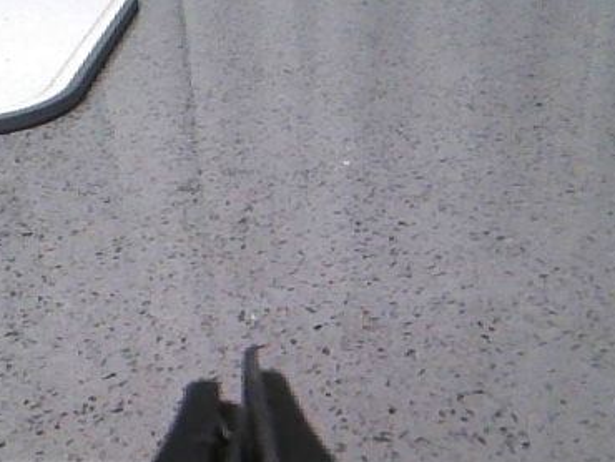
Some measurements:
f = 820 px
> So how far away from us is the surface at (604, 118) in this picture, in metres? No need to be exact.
Its depth is about 0.37 m.
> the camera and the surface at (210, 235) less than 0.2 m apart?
No
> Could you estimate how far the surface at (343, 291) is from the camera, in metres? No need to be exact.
Depth: 0.26 m.
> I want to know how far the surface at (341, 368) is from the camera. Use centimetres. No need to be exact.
23 cm, roughly.
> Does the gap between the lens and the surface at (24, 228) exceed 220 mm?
Yes
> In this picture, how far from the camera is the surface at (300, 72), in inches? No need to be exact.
Close to 17 in.
